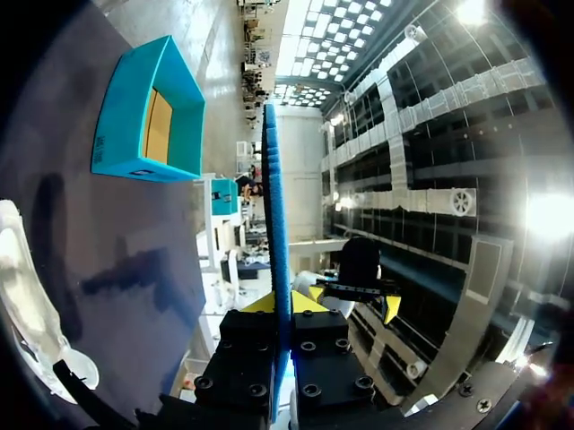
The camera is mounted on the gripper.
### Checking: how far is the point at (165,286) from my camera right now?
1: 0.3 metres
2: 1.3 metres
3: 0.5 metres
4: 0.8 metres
3

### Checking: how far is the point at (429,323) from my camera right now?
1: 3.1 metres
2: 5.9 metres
1

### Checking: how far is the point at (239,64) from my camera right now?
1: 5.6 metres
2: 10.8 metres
1

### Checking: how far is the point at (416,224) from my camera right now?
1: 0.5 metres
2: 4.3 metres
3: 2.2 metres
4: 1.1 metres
2

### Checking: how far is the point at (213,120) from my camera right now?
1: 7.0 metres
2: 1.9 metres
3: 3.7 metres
3

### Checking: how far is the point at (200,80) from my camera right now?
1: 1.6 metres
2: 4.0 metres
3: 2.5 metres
3

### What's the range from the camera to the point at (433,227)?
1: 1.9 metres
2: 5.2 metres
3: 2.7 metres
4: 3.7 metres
4

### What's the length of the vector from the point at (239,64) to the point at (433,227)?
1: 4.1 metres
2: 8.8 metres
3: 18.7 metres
2

